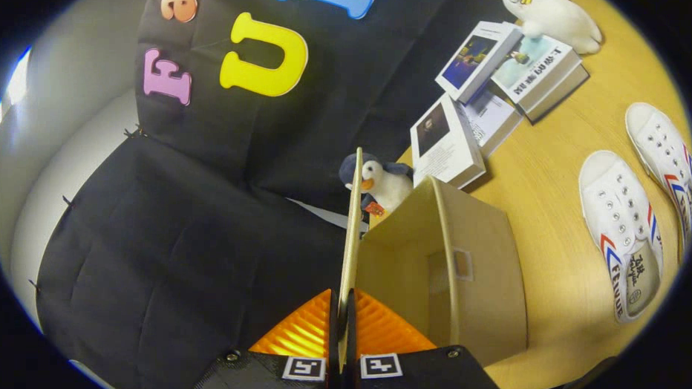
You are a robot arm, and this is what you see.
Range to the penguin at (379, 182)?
56.6 centimetres from the camera.

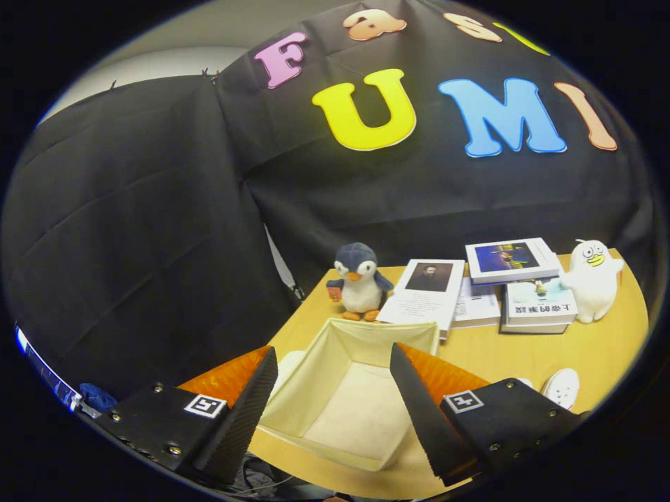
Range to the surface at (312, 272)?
115.1 centimetres from the camera.

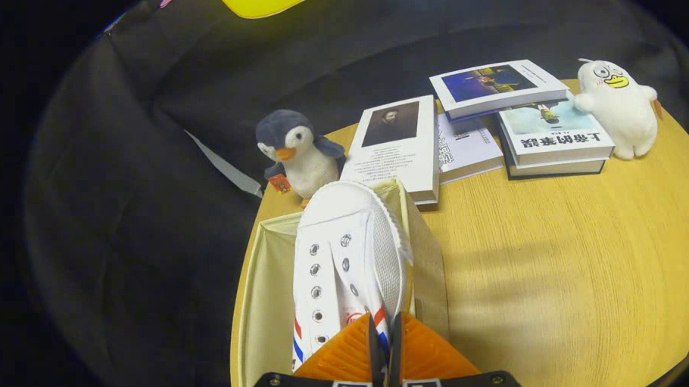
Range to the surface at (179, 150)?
79.6 centimetres from the camera.

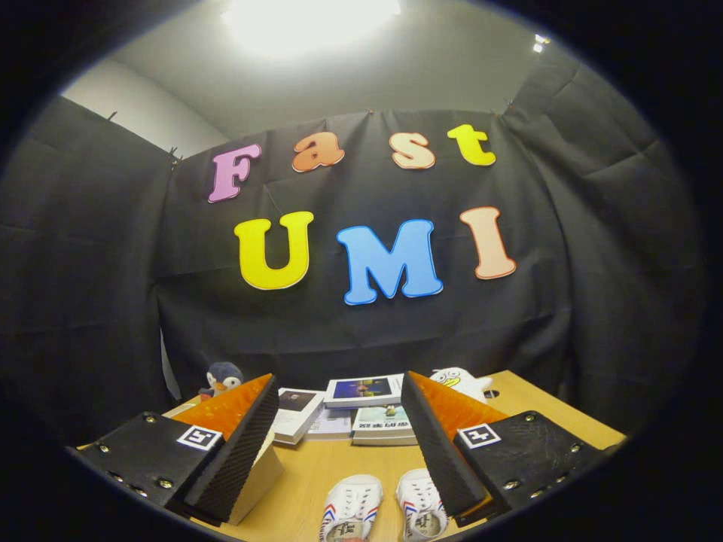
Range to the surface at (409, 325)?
85.5 centimetres from the camera.

